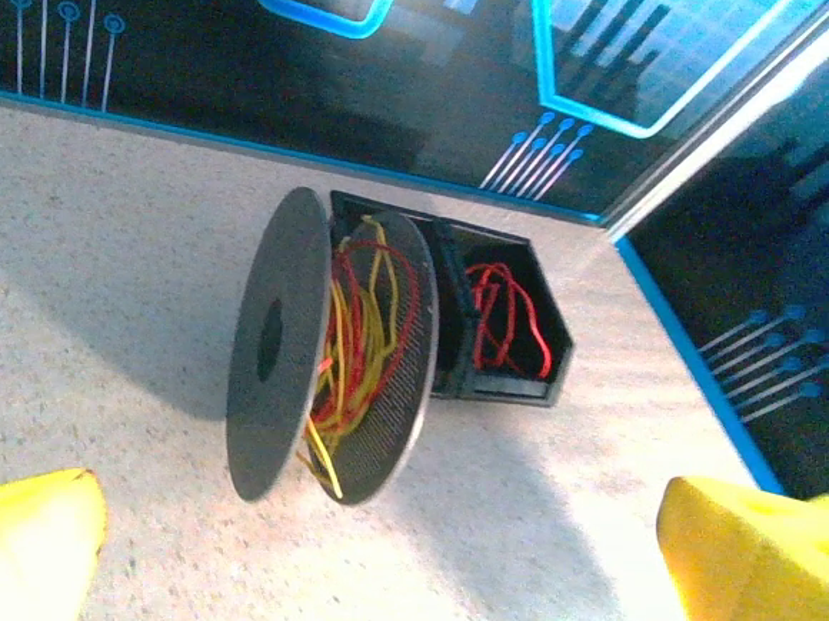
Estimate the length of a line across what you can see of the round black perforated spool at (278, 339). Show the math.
Actual size ≈ 18.7 cm
Edge pixels: (250, 500), (306, 188)
Size in pixels = √((306 − 250)² + (500 − 188)²) = 317 px
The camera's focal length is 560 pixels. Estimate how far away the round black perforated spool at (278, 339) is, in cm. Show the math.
Distance = focal length × actual size / size in pixels = 560 × 18.7 / 317 = 33.0 cm
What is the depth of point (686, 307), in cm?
83.8
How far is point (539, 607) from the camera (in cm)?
44.7
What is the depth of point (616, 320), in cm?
75.4
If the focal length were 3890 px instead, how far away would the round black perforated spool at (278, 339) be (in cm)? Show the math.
Distance = focal length × actual size / size in pixels = 3890 × 18.7 / 317 = 229.5 cm
